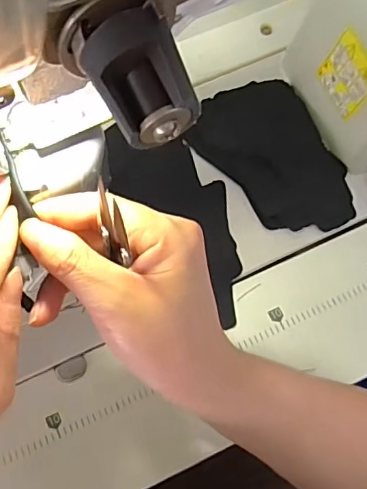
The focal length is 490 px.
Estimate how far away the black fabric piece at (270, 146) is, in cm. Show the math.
Endpoints: (222, 92), (327, 232)
True size ≈ 15.3 cm
Apparent size = sqrt((327 - 222)^2 + (232 - 92)^2) = 175 px
Distance = focal length * true size / apparent size = 490 * 15.3 / 175 = 42.8 cm
